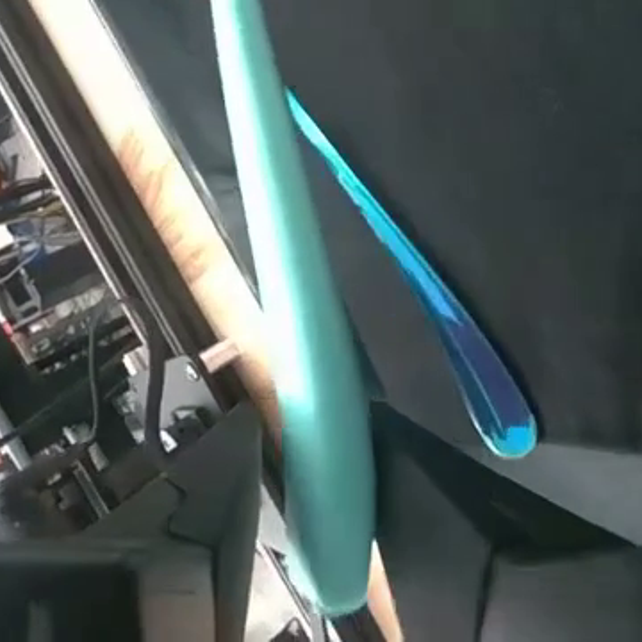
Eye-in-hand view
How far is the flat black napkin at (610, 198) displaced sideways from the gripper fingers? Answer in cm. Right by 4.5 cm
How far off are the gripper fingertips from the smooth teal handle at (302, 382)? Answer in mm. Approximately 20 mm
